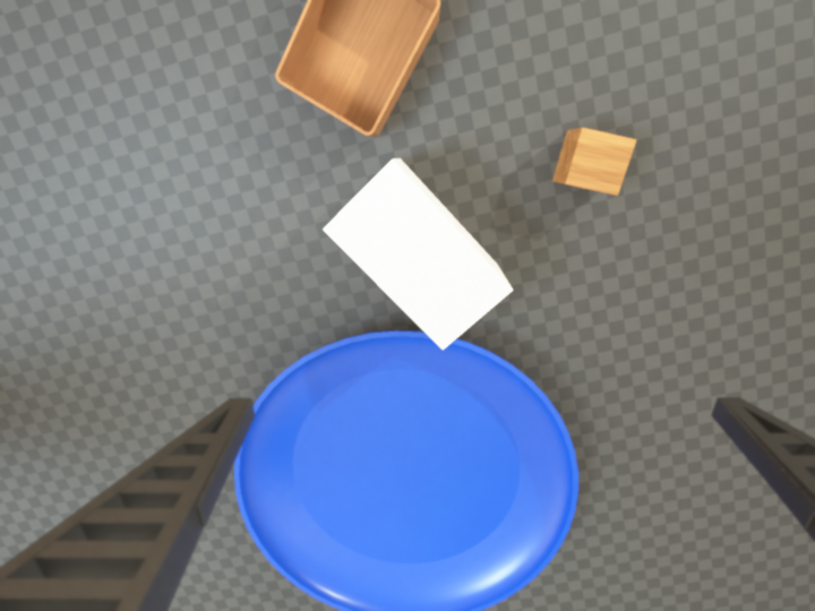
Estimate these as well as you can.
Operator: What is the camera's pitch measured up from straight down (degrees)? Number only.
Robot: 17
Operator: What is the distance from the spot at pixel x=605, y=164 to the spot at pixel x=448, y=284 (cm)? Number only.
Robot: 11.5
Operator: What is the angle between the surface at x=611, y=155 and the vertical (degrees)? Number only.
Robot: 90
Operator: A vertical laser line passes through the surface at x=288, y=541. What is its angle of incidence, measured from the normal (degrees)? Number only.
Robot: 31
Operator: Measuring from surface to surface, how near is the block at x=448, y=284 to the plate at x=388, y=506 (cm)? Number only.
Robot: 0.6
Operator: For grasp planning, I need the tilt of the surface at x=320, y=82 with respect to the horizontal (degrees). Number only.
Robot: 0
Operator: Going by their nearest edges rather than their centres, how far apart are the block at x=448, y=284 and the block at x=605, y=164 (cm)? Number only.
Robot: 6.1
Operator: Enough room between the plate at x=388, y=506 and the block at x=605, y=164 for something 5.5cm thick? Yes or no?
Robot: yes
